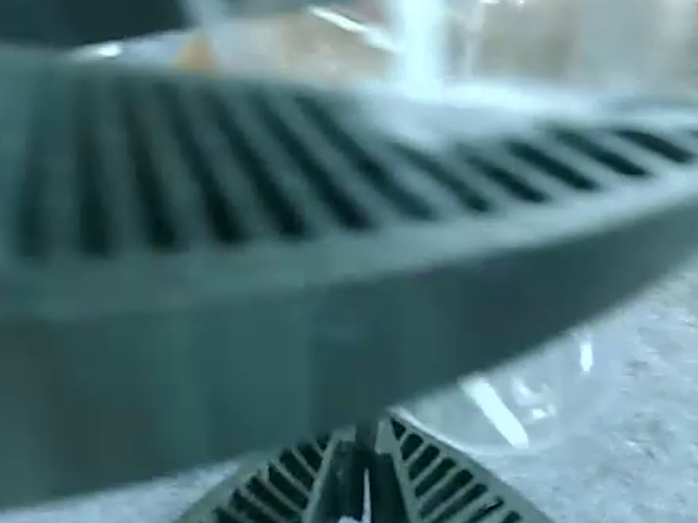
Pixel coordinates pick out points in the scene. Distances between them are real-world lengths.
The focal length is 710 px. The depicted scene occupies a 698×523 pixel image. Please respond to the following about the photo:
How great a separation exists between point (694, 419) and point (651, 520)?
0.041m

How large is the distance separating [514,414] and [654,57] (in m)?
0.251

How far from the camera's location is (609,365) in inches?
9.24

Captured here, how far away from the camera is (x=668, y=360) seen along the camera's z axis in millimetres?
236

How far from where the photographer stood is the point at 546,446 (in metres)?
0.213

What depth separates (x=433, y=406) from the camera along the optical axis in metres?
0.225

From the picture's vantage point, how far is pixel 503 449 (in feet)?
0.698

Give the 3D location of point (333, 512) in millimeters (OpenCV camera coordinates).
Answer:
(-2, 38, 108)

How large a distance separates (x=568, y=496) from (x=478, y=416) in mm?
36

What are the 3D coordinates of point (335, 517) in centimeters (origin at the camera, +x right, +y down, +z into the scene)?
(-0.2, 3.9, 11.0)

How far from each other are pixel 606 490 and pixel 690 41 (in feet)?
0.959

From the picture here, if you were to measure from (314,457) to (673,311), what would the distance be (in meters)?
0.187

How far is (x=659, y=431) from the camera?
21.6cm

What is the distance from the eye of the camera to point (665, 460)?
209 millimetres

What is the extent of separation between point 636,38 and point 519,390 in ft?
0.842

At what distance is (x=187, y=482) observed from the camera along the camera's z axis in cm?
20.9

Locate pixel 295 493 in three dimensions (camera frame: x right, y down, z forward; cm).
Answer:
(-0.8, 3.3, 10.2)

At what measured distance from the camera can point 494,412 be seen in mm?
222
